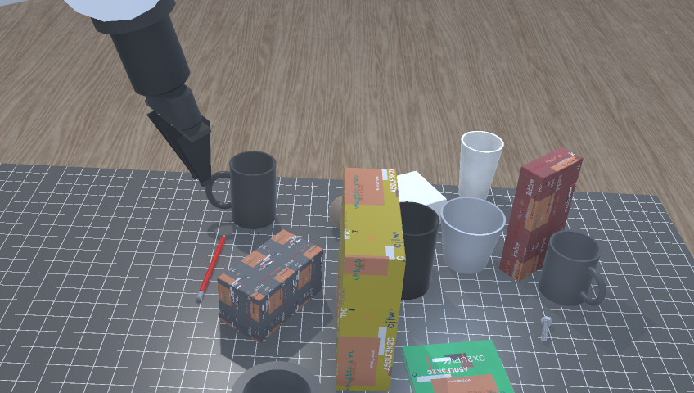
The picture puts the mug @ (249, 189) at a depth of 111.0 centimeters.
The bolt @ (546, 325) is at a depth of 99.9 centimeters.
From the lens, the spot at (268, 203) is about 113.6 centimeters away.
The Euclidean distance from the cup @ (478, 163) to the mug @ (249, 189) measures 35.9 centimeters.
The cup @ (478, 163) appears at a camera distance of 118.9 centimeters.
